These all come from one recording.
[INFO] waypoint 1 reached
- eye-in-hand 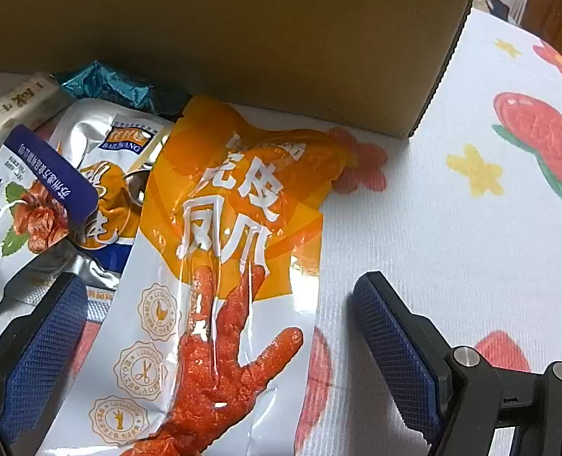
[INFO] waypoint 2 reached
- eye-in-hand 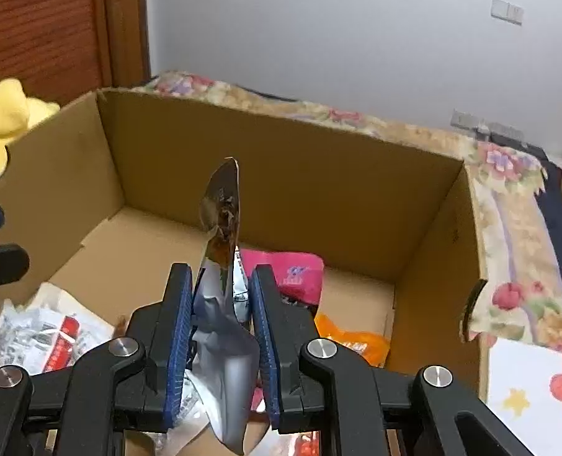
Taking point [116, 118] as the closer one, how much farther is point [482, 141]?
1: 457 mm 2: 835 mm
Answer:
2
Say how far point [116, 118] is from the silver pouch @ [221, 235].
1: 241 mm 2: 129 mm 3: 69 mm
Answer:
1
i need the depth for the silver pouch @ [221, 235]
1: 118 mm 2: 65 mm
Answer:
1
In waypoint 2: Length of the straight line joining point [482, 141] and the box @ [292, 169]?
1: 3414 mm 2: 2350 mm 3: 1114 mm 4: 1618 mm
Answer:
3
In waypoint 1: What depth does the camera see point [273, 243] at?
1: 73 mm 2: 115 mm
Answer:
2
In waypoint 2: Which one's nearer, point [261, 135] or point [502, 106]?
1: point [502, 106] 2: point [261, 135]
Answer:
2
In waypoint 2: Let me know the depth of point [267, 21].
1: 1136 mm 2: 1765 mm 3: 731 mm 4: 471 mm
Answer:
2
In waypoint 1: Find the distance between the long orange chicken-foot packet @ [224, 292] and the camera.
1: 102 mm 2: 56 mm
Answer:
1
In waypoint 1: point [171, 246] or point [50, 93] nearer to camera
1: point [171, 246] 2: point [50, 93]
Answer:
1
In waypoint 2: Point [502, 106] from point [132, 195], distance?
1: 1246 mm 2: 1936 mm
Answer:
2
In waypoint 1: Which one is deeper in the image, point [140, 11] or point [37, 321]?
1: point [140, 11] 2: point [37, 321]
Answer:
1
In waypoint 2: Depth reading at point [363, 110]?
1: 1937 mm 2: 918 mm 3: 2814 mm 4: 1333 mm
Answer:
1
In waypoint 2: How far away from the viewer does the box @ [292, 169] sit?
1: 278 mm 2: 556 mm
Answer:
1
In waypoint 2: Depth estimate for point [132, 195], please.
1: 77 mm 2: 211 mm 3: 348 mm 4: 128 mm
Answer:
3
